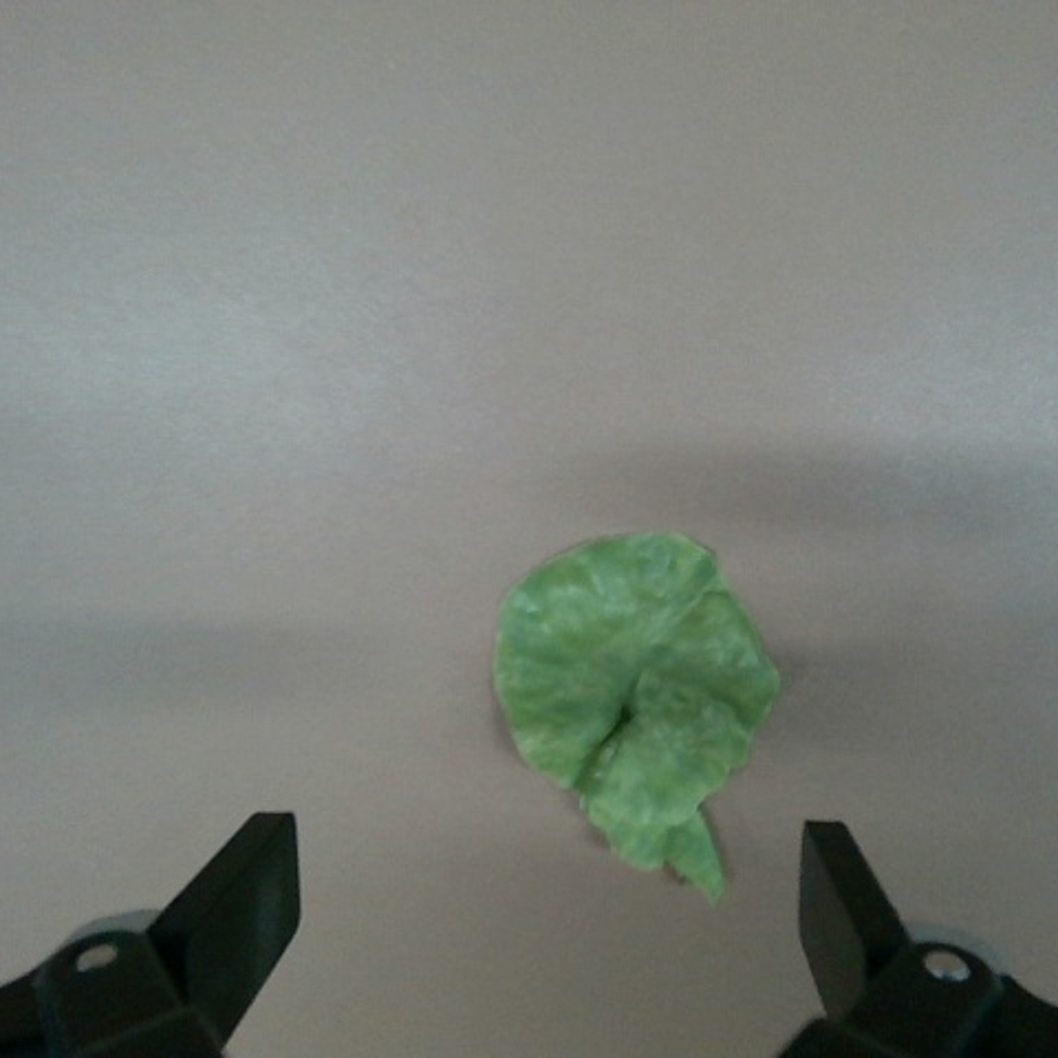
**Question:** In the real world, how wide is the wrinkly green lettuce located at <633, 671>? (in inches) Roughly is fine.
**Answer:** 4 in

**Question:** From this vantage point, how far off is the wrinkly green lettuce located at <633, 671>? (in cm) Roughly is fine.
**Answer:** 34 cm

